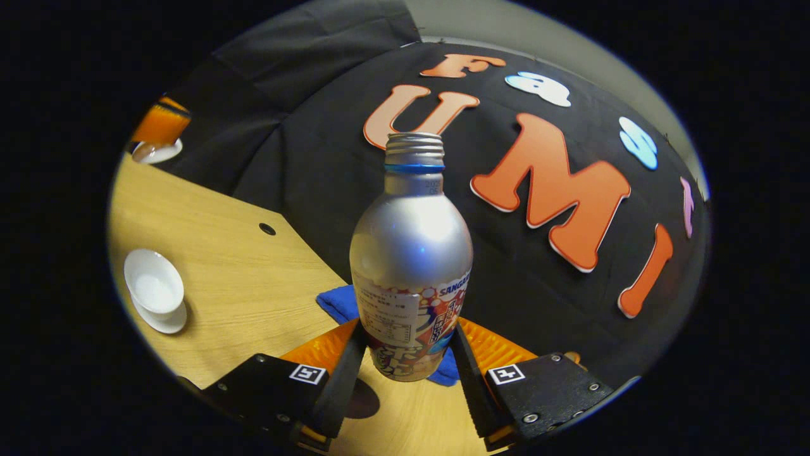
<question>4.1 cm of clearance, enough for the bottle seen at <412, 242>? Answer in JSON.</question>
<answer>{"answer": false}</answer>
<question>Tell me which of the blue cloth and the bottle seen at <412, 242> is more distant from the lens. Answer in JSON.</question>
<answer>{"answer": "blue cloth"}</answer>
